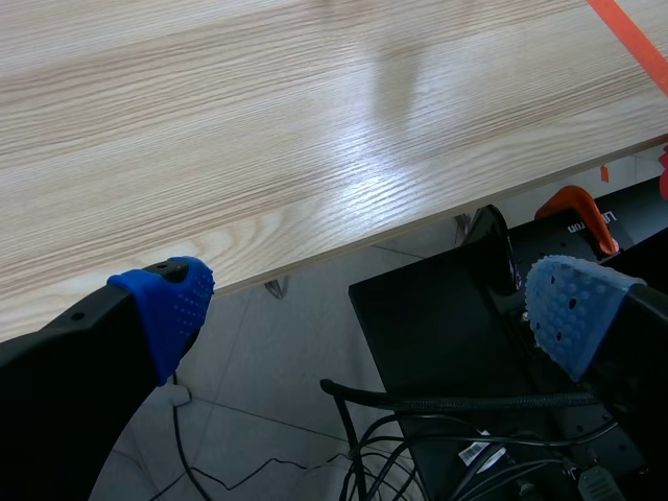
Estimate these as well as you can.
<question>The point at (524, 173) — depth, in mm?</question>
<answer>256</answer>
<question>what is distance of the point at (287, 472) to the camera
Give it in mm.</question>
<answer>836</answer>
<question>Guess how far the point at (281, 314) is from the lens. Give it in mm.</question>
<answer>941</answer>
